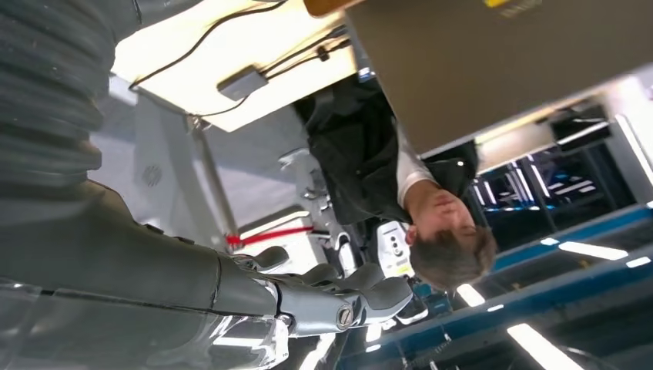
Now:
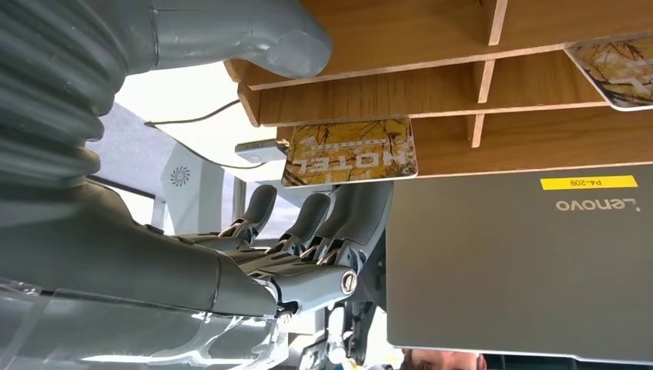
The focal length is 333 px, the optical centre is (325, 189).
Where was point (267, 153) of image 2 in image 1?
[249, 82]
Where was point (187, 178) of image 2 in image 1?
[159, 177]
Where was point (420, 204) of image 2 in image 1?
[398, 58]
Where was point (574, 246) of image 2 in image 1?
[523, 41]
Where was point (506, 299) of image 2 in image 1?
[487, 94]
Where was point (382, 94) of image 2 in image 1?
out of view
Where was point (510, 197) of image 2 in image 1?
[465, 26]
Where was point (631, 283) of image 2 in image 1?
[568, 49]
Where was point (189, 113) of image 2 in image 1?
[169, 59]
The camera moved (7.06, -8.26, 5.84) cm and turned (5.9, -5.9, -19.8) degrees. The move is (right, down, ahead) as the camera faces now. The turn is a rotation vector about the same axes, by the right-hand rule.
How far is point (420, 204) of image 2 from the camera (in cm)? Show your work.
Match in image 1: (398, 58)
Lens distortion: small
Corrected for the turn = (398, 58) rotated by (-5.9, 5.9, 19.8) degrees = (466, 130)
Disparity in y = 130 - 204 = -74 px
Pixels from centre = 130 - 189 = -59 px
Depth = (focal length * move down - pixels from centre * move ahead) / disparity = (333 * (-8.26) - (-59) * 5.84) / (-74) = (-2750.58 - (-344.56)) / (-74) = -2406.02 / (-74) = 32.5 cm
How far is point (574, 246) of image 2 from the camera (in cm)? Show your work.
Match in image 1: (523, 41)
Lens distortion: small
Corrected for the turn = (523, 41) rotated by (-5.9, 5.9, 19.8) degrees = (601, 154)
Disparity in y = 154 - 246 = -92 px
Pixels from centre = 154 - 189 = -35 px
Depth = (focal length * move down - pixels from centre * move ahead) / disparity = (333 * (-8.26) - (-35) * 5.84) / (-92) = (-2750.58 - (-204.4)) / (-92) = -2546.18 / (-92) = 27.7 cm
